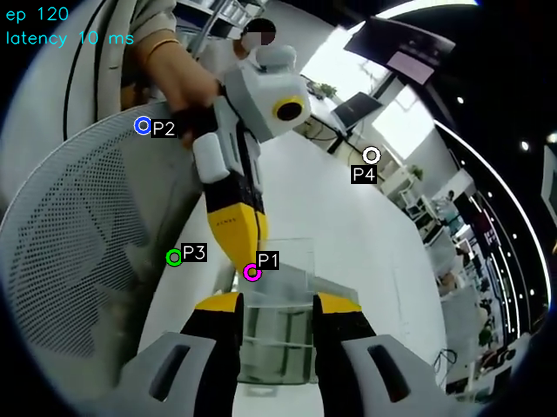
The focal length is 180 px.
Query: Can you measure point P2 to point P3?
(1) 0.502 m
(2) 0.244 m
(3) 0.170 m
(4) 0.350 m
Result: 3
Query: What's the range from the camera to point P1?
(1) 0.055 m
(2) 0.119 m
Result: 2
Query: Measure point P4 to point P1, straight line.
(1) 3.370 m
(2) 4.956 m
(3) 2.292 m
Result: 2
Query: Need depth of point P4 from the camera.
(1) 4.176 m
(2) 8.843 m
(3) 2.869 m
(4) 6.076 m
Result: 1
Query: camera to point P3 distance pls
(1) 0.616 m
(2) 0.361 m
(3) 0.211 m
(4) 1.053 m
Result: 3
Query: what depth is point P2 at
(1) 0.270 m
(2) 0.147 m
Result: 2
